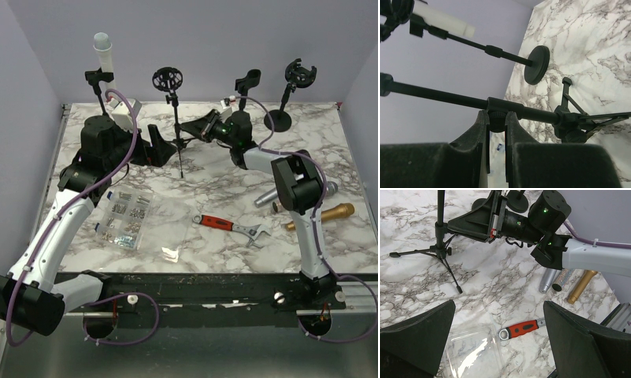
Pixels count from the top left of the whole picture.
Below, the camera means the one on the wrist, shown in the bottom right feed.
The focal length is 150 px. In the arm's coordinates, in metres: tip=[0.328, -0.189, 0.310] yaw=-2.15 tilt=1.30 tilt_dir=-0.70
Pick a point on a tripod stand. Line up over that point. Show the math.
Tripod stand: at (440, 225)
Going straight down, the gripper lands at: (459, 333)
Gap right in the picture ≈ -0.080 m
Gap up in the picture ≈ 0.183 m
Picture right, in the arm's axes = (cos(yaw), sin(yaw)) = (cos(-2.15), sin(-2.15)) = (-0.547, -0.837)
Picture up, in the arm's axes = (-sin(yaw), cos(yaw)) = (0.837, -0.547)
Move = gap right × picture right + gap up × picture up = -0.080 × (-0.547, -0.837) + 0.183 × (0.837, -0.547) = (0.197, -0.033) m
New position = tip + move = (0.328, -0.189) + (0.197, -0.033) = (0.525, -0.222) m
Distance to move = √(0.197² + (-0.033)²) = 0.200 m
Lined up already (within 0.02 m)? 0.200 ≥ 0.02, so no
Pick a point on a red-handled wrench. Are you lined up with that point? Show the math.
Red-handled wrench: at (523, 329)
Going straight down, the gripper lands at: (459, 333)
Gap right in the picture ≈ 0.180 m
Gap up in the picture ≈ 0.019 m
Picture right, in the arm's axes = (cos(yaw), sin(yaw)) = (cos(-2.15), sin(-2.15)) = (-0.547, -0.837)
Picture up, in the arm's axes = (-sin(yaw), cos(yaw)) = (0.837, -0.547)
Move = gap right × picture right + gap up × picture up = 0.180 × (-0.547, -0.837) + 0.019 × (0.837, -0.547) = (-0.083, -0.161) m
New position = tip + move = (0.328, -0.189) + (-0.083, -0.161) = (0.245, -0.350) m
Distance to move = √((-0.083)² + (-0.161)²) = 0.181 m
Lined up (within 0.02 m)? 0.181 ≥ 0.02, so no
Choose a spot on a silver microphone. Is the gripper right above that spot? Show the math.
Silver microphone: at (549, 280)
Going straight down, the gripper lands at: (459, 333)
Gap right in the picture ≈ 0.284 m
Gap up in the picture ≈ 0.189 m
Picture right, in the arm's axes = (cos(yaw), sin(yaw)) = (cos(-2.15), sin(-2.15)) = (-0.547, -0.837)
Picture up, in the arm's axes = (-sin(yaw), cos(yaw)) = (0.837, -0.547)
Move = gap right × picture right + gap up × picture up = 0.284 × (-0.547, -0.837) + 0.189 × (0.837, -0.547) = (0.003, -0.341) m
New position = tip + move = (0.328, -0.189) + (0.003, -0.341) = (0.331, -0.530) m
Distance to move = √(0.003² + (-0.341)²) = 0.341 m
Lined up (within 0.02 m)? 0.341 ≥ 0.02, so no
